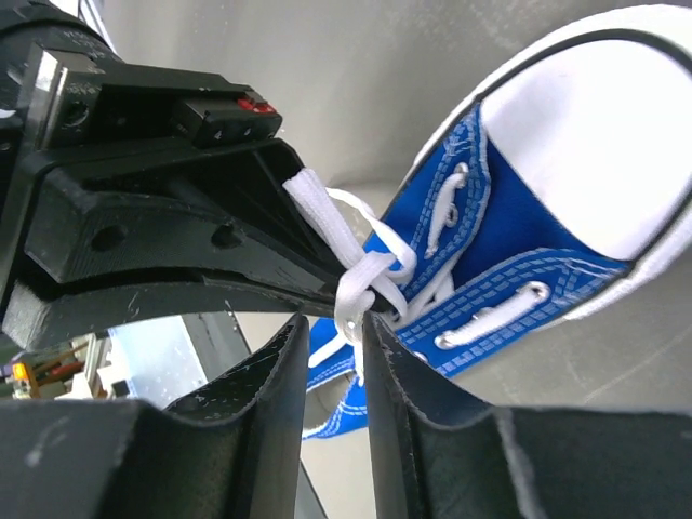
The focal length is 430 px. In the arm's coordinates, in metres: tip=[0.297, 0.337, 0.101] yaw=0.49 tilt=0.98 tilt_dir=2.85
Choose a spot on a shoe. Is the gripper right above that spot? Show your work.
Shoe: pixel (542, 204)
Where the gripper would land: (339, 319)
Offset right in the image ≈ 0.050 m
Offset up in the image ≈ 0.043 m
Image right, in the arm's axes = (cos(yaw), sin(yaw)) = (cos(0.49), sin(0.49)) = (0.882, 0.471)
Image up, in the arm's axes = (-sin(yaw), cos(yaw)) = (-0.471, 0.882)
Move = offset right · image right + offset up · image up = 0.050 · (0.882, 0.471) + 0.043 · (-0.471, 0.882) = (0.024, 0.061) m
Target = tip + move = (0.297, 0.337) + (0.024, 0.061) = (0.321, 0.398) m
Distance to move = √(0.024² + 0.061²) = 0.066 m
Lined up (within 0.02 m)? 0.066 ≥ 0.02, so no
